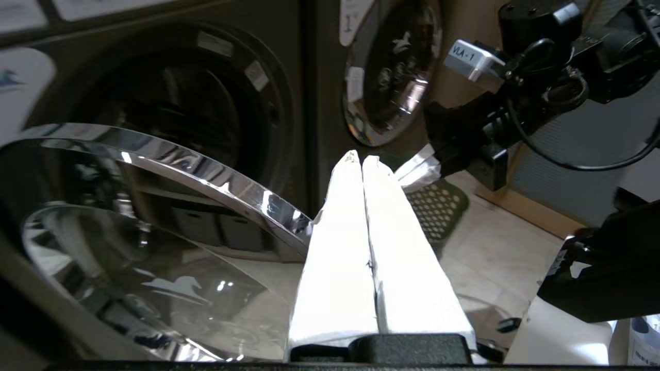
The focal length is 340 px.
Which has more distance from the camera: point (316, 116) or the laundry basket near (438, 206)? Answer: The laundry basket near (438, 206) lies farther out.
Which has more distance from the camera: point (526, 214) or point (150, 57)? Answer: Point (526, 214) lies farther out.
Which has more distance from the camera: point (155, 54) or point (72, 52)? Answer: Point (155, 54) lies farther out.
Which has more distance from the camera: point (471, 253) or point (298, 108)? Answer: Point (471, 253) lies farther out.
